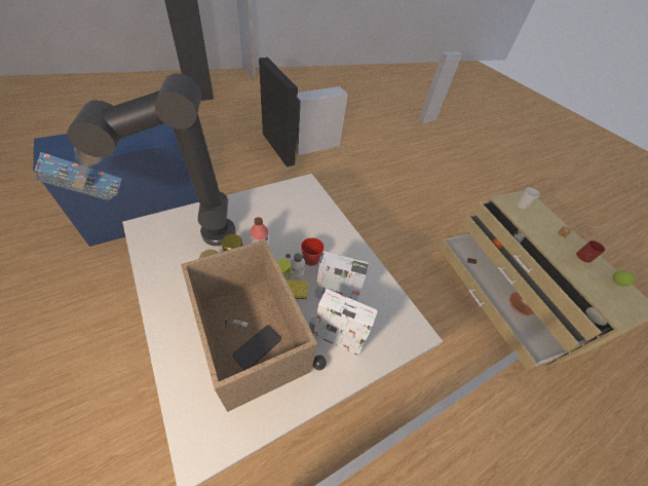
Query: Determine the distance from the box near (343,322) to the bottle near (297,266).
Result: Around 302 mm.
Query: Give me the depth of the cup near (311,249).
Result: Around 1248 mm.
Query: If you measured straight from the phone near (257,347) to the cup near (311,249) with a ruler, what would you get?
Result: Around 433 mm.
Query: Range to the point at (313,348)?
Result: Around 818 mm.
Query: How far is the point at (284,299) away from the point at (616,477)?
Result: Around 1738 mm.
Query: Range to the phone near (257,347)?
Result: Around 989 mm.
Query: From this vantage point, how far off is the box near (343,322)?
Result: Around 901 mm.
